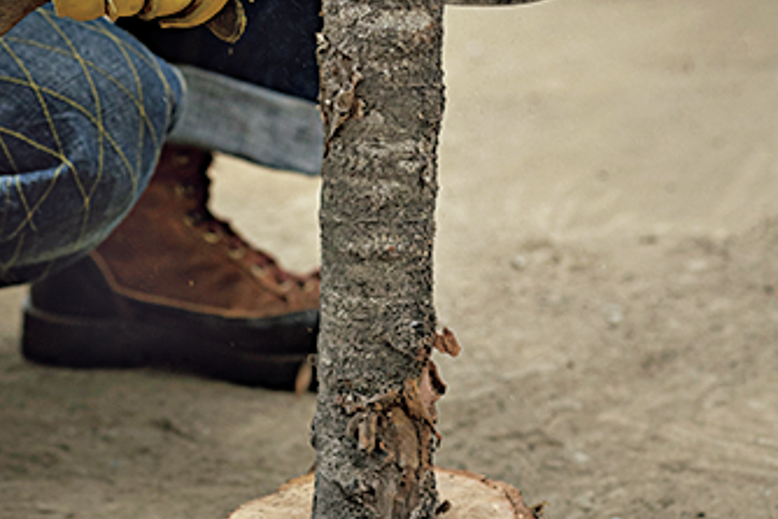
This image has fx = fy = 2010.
(1) I want to know how far the brown leather boot near <178, 294> is from the standing log near <376, 257>. I need it in centimetres.
Solution: 43.1cm
(2) please estimate depth for the standing log near <376, 257>
I need it in centimetres.
Solution: 106.7cm
(3) Report the point-to-point distance between pixel <355, 3> and pixel <390, 208>. I need it in centimetres.
Solution: 11.0cm
